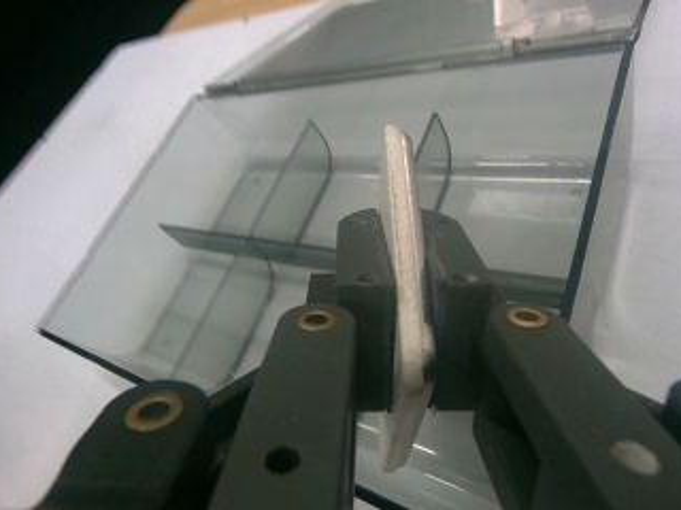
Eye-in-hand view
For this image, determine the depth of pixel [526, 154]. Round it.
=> Pixel [526, 154] sits about 0.16 m away.
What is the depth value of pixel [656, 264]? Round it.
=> I'd say 0.13 m.
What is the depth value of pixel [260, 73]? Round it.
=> It's 0.30 m away.
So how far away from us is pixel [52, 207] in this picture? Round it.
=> Approximately 0.35 m.
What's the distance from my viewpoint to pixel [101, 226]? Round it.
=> About 0.30 m from the camera.
